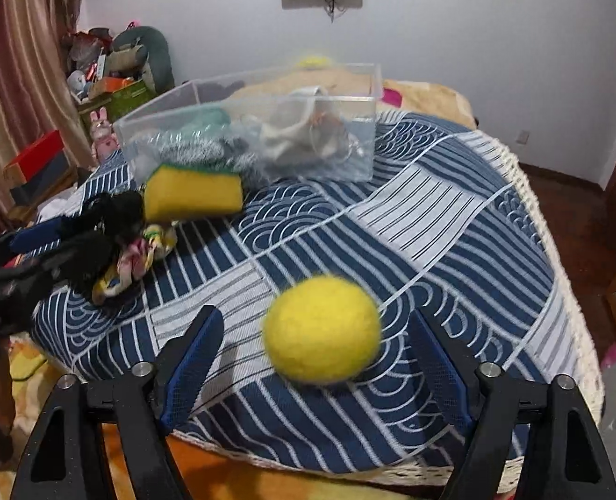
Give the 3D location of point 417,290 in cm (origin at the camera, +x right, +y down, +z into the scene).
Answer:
(5.9, 2.2, 14.8)

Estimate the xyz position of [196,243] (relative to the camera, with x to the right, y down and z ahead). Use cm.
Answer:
(-7.8, -0.4, 19.4)

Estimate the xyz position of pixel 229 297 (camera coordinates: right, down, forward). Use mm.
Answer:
(-44, 27, 156)

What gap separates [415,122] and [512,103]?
1557 millimetres

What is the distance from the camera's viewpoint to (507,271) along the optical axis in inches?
5.47

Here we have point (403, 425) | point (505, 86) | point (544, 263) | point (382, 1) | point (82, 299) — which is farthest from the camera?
point (505, 86)

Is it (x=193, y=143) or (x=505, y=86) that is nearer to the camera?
(x=193, y=143)

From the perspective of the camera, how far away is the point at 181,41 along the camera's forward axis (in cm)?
128.1

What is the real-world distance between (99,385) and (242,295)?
0.097 metres

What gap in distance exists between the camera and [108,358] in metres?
0.130

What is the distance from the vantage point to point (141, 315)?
0.150 metres

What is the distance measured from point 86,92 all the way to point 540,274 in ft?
6.692

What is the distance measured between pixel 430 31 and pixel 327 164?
145.4cm

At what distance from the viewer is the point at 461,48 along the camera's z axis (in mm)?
1065

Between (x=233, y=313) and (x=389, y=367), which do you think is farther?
(x=233, y=313)

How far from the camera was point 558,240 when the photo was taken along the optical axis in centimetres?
106.9

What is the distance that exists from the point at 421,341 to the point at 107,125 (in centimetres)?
123.8

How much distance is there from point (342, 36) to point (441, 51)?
1.722 ft

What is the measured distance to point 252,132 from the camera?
0.212m

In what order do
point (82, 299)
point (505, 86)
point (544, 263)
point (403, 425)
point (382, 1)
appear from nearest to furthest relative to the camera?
point (403, 425), point (544, 263), point (82, 299), point (382, 1), point (505, 86)

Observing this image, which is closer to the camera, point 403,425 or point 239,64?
point 403,425

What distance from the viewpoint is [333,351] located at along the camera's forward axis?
0.096m

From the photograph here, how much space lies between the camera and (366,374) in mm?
118
